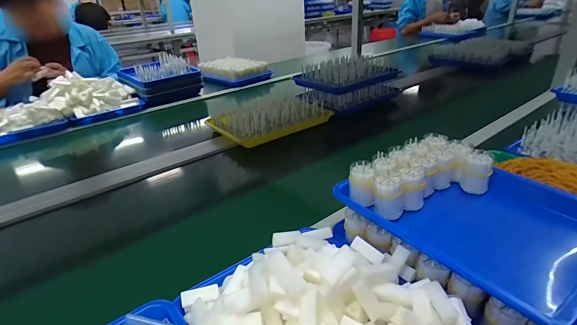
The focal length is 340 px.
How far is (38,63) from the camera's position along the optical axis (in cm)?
118.4

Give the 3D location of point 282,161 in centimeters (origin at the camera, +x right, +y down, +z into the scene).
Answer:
(-1.8, -0.4, 101.9)

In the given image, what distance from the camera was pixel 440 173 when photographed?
1.714ft

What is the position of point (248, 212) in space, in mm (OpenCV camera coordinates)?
(-134, 168, 1159)

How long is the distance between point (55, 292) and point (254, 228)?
62.5 cm

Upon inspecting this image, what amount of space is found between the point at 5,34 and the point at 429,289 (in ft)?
4.993

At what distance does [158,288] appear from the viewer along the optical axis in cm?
113.6

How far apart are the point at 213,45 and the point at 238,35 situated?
0.220m

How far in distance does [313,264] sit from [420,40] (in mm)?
2205

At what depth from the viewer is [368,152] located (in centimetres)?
105.1

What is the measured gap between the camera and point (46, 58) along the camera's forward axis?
1272 millimetres

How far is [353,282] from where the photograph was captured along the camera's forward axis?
1.186 ft

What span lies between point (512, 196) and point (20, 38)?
1469 millimetres

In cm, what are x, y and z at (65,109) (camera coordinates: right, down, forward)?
(-69.1, -16.4, 106.5)

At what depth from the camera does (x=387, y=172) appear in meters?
0.477

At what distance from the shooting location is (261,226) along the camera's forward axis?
1.143m

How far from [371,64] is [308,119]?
0.320 meters

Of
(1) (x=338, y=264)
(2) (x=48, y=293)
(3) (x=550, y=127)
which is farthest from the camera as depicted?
(2) (x=48, y=293)

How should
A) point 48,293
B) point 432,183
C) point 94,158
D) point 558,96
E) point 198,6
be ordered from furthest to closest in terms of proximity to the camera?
1. point 198,6
2. point 94,158
3. point 48,293
4. point 558,96
5. point 432,183

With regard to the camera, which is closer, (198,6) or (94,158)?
(94,158)

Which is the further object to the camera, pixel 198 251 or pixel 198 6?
pixel 198 6

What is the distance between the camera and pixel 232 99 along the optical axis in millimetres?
1443

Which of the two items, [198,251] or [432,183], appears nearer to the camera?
[432,183]
